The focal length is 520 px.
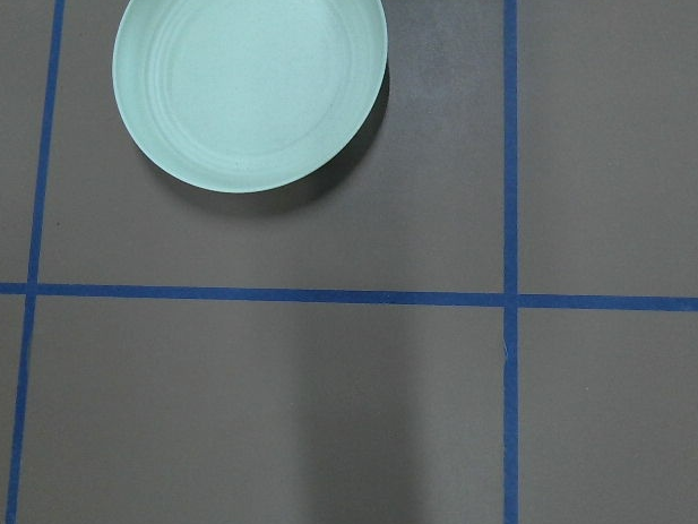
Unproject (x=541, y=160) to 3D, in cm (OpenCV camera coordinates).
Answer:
(14.9, -7.9, 40.3)

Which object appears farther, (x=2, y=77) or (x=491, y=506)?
(x=2, y=77)

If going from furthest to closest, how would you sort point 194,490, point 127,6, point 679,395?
point 127,6 → point 194,490 → point 679,395

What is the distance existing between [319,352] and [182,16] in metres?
0.311

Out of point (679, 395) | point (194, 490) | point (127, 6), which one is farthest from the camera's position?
point (127, 6)

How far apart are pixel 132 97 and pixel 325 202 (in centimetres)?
18.5

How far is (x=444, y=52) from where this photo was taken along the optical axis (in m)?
0.421

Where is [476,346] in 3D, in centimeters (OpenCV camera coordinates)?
(9.8, 6.5, 40.0)

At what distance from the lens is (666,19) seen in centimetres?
39.7

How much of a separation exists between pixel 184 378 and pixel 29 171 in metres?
0.238

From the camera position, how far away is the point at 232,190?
40.7cm

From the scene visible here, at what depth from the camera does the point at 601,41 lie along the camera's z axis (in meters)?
0.403

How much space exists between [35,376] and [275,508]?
238mm

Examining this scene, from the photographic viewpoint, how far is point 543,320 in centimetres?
39.3

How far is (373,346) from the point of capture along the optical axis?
16.21 inches

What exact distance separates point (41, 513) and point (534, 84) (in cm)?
54.0

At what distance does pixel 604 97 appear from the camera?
399 millimetres

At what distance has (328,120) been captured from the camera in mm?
423

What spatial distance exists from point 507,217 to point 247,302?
219mm

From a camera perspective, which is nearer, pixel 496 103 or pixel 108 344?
pixel 496 103

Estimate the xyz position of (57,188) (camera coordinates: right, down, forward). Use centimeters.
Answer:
(-26.0, -6.6, 46.6)

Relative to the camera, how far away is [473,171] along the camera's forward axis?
1.346 feet
